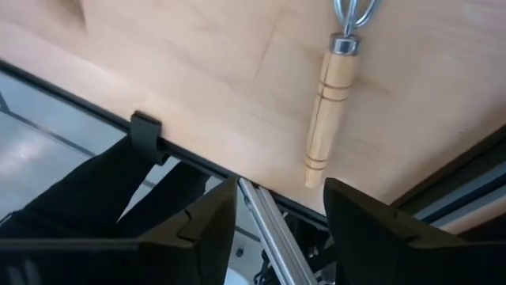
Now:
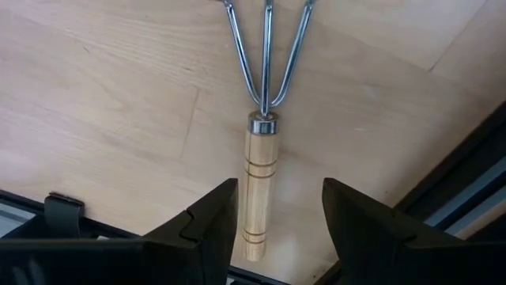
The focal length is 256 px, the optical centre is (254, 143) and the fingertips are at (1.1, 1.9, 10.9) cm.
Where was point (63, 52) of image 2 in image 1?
out of view
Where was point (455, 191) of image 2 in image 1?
out of view
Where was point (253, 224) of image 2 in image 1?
[317, 150]
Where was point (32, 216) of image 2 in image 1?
[122, 136]
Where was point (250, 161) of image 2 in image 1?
[325, 83]
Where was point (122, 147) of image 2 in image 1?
[201, 69]
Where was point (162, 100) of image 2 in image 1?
[245, 21]
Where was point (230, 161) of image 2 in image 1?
[302, 86]
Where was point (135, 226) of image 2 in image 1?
[202, 150]
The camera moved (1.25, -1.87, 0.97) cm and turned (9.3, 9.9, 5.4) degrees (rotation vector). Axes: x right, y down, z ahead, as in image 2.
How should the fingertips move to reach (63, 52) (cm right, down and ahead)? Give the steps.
Same point in image 1: out of view, so can't triangulate
Depth by eye: about 11.8 cm
Right of the camera = (x - centre x) * depth / focal length = (63 - 254) * 11.8 / 256 = -8.8 cm
Down from the camera = (y - centre y) * depth / focal length = (52 - 143) * 11.8 / 256 = -4.2 cm
From the fingertips = (right, down, depth) - fingertips = (-8.8, -4.2, 11.8) - (1.1, 1.9, 10.9) = (-9.9, -6.1, 0.9) cm
Between the fingers? no
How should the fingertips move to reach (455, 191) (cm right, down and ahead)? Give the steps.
Same point in image 1: out of view, so can't triangulate
Depth by eye: about 11.5 cm
Right of the camera: about 9.2 cm
Down from the camera: about 2.2 cm
From the fingertips = (right, down, depth) - fingertips = (9.2, 2.2, 11.5) - (1.1, 1.9, 10.9) = (8.1, 0.3, 0.6) cm
Between the fingers? no
